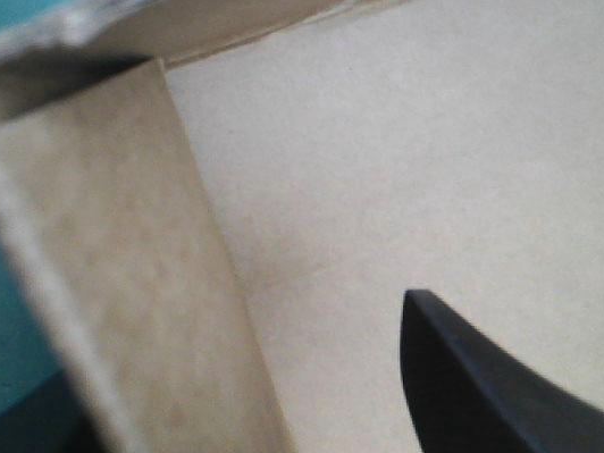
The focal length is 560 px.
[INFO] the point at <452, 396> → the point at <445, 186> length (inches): 4.3
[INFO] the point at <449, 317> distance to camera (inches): 4.1
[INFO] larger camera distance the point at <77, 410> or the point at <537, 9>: point at <537, 9>
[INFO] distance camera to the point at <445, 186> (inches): 7.5
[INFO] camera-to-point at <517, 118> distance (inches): 7.5
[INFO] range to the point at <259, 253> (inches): 7.2
